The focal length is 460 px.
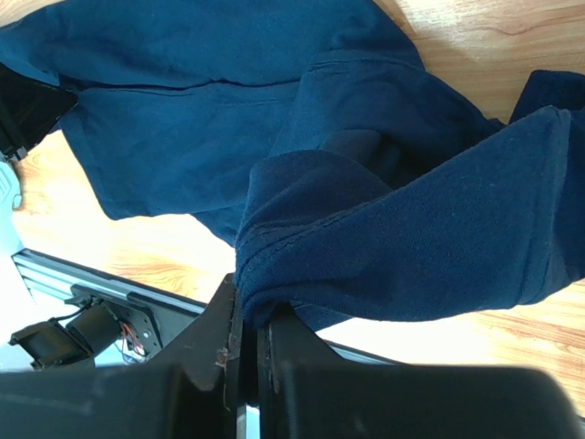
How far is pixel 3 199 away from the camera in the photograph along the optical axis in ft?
2.02

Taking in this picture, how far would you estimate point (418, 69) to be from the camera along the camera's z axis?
25.3 centimetres

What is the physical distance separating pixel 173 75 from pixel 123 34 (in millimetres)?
57

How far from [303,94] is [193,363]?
24.6cm

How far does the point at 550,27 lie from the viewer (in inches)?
8.85

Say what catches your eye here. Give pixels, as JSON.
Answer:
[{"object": "navy shirt", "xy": [405, 209]}]

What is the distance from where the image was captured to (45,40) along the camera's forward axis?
0.39 m

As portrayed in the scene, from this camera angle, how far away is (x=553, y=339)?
299 millimetres

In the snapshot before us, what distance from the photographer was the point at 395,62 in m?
0.26

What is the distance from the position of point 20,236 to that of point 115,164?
1.420ft

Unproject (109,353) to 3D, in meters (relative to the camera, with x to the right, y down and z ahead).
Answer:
(-0.281, 0.206, 0.673)

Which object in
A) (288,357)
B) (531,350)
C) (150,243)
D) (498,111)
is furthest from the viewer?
(150,243)

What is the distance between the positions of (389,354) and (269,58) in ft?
0.83

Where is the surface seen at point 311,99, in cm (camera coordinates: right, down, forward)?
(1.1, -7.5, 28.7)

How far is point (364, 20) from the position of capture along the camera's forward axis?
262 mm

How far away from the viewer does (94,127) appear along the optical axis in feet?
1.40

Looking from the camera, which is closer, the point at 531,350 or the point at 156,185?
the point at 531,350

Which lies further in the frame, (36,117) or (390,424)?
(36,117)
